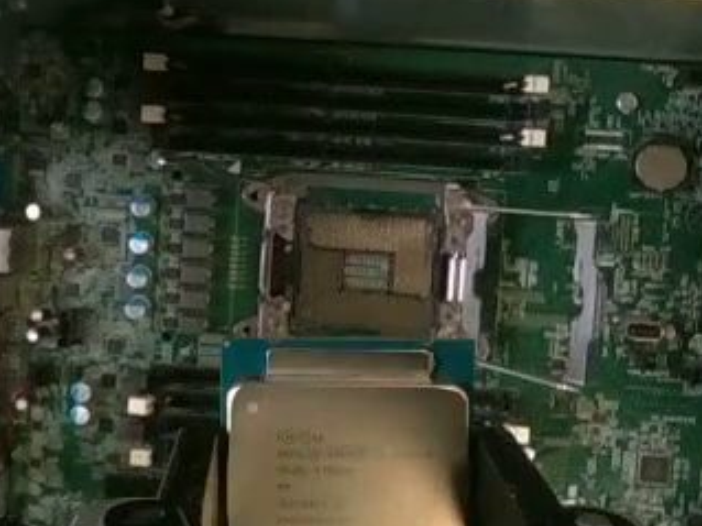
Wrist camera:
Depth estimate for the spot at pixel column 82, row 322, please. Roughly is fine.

35 cm

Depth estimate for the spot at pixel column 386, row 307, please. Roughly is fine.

36 cm

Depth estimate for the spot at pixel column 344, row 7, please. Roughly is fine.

28 cm

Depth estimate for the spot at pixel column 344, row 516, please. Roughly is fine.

14 cm

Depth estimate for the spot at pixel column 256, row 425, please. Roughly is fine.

14 cm

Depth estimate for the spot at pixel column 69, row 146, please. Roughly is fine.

35 cm

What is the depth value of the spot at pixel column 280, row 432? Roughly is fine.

14 cm

